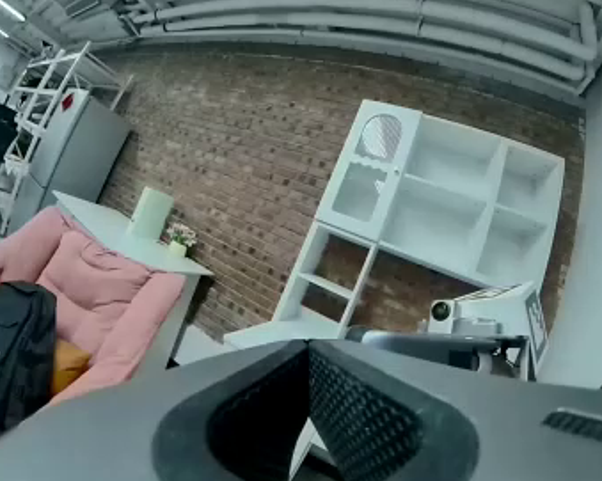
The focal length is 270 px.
How far apart are pixel [496, 281] and the armchair @ [110, 288] in real space, point to point (cm)? Roughly is fine. Say it as you would aloud. -> one hundred forty-five centimetres
Depth to the armchair @ [110, 288], please. Use cm. Roughly is fine. Say it as you would aloud. -> seventy-eight centimetres
How far apart, point to point, are pixel [524, 228] and pixel [304, 236] (cm)? Roughly is fine. Say it as you would aloud. -> one hundred thirteen centimetres
Find the real distance, not the image one, between pixel [425, 98] and pixel [130, 203]. Use cm. Roughly is fine. Say it as you would aloud. -> two hundred thirty-six centimetres
the camera and pixel [403, 238] more than 58 centimetres apart? Yes or no? -> yes
